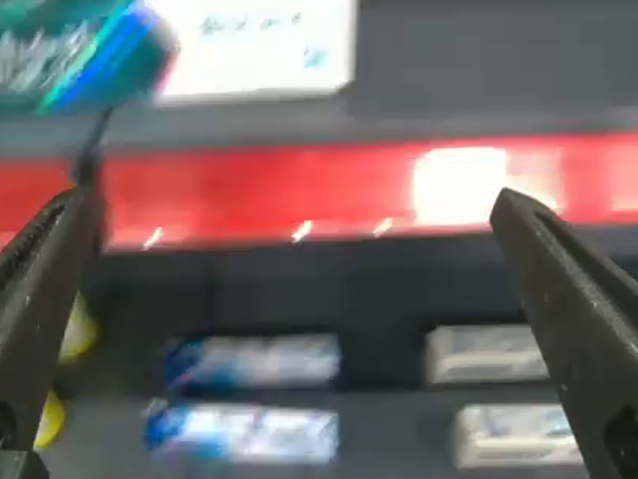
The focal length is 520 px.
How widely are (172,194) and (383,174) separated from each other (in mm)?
96

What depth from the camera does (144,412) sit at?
1.819ft

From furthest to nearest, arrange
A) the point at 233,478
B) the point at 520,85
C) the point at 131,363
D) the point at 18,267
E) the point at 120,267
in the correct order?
the point at 120,267 > the point at 131,363 > the point at 233,478 > the point at 520,85 > the point at 18,267

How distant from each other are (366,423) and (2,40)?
0.504 metres

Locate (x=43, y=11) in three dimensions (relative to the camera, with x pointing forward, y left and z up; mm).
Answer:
(219, 127, 105)

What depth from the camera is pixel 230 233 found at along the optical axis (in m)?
0.238

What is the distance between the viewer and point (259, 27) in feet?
0.761

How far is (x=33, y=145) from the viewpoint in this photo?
0.225 metres

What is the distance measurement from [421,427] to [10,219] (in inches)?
19.11

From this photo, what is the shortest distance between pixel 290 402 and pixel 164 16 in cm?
46.4

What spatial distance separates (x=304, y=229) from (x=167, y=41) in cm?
10.9

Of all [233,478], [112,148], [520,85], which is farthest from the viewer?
[233,478]

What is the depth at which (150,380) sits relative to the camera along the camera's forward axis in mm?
585

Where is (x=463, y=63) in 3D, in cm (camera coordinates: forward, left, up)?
(28.3, -7.7, 9.4)

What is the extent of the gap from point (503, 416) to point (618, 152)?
36.1 cm

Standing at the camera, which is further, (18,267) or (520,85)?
(520,85)

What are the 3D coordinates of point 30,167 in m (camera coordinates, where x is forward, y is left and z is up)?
(0.223, 0.135, 0.033)

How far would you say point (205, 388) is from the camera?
1.918 ft

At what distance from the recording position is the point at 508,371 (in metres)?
0.610

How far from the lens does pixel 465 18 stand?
33.1cm

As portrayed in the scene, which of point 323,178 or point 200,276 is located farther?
point 200,276

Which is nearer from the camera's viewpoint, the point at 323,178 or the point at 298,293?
the point at 323,178

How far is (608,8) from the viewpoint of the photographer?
35.0 cm
